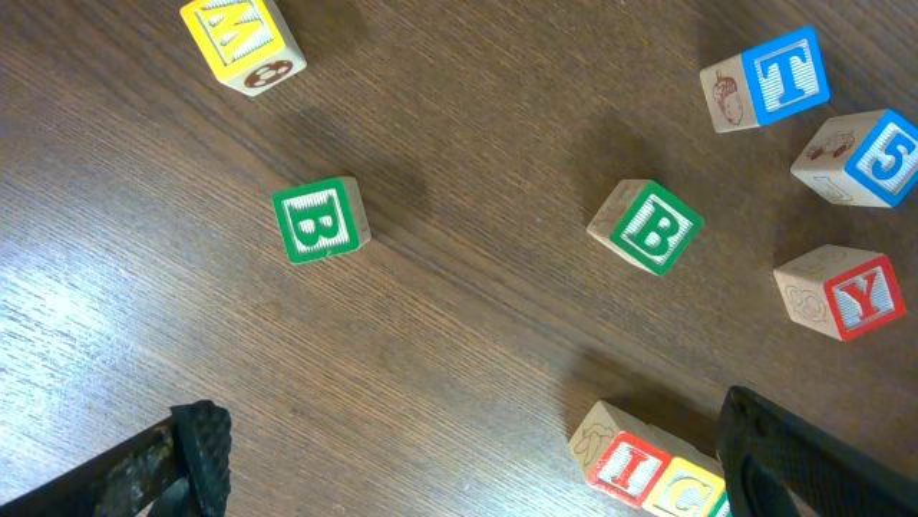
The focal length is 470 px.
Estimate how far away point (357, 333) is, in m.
0.226
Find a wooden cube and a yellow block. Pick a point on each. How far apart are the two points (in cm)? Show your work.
Wooden cube: pixel (836, 282), depth ~ 19.9 cm
Yellow block: pixel (686, 490), depth ~ 21.2 cm
Difference in the image plane ~ 11.3 cm
Depth difference = 21.2 - 19.9 = 1.3 cm
Straight-line distance = sqrt(difference in the image plane**2 + depth difference**2) = sqrt(11.3**2 + 1.3**2) = 11.4 cm
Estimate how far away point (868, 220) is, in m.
0.225
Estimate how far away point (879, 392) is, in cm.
24.0
